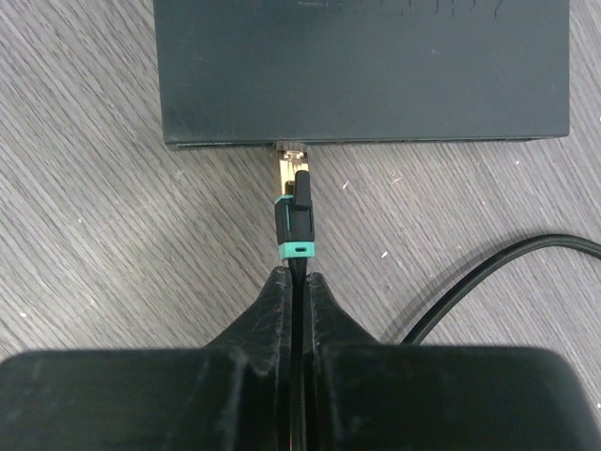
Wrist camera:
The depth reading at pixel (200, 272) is 15.9 centimeters.
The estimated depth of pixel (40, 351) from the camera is 3.5 centimeters.
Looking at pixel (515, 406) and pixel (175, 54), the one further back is pixel (175, 54).
